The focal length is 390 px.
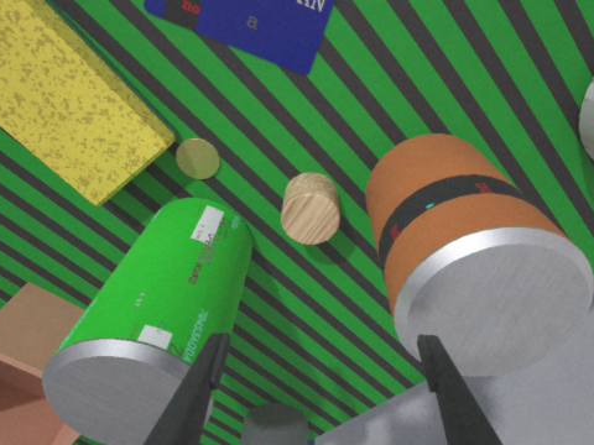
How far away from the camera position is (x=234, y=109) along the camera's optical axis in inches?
8.62

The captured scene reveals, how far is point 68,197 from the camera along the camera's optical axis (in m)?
0.252

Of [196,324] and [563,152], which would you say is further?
[563,152]

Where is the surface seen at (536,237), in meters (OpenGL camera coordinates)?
(0.080, -0.005, -0.127)

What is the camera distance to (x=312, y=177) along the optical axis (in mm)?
228

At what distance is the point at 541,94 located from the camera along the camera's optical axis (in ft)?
0.677

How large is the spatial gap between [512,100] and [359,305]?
0.166 m

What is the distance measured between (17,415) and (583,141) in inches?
17.66

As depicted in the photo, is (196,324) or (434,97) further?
(434,97)

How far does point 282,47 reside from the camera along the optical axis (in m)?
0.201

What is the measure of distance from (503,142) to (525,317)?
11.8 cm

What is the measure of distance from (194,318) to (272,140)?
11.0 centimetres

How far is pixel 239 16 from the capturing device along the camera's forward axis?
7.68 inches

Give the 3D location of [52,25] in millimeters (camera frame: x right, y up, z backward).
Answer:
(-110, 90, -185)

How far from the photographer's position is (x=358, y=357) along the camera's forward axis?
0.314 metres

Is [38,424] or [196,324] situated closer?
[196,324]

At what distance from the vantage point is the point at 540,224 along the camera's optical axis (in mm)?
132

